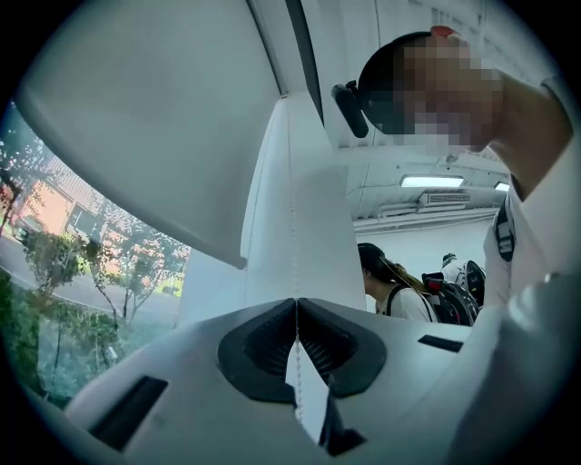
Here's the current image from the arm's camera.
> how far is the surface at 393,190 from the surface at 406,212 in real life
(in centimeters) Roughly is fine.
59 centimeters
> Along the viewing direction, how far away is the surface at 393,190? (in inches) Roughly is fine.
79 inches
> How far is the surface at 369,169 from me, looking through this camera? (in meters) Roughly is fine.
1.70 meters
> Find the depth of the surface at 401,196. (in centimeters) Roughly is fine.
212 centimeters
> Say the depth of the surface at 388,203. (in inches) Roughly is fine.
92 inches
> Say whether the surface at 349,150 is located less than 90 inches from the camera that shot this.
yes
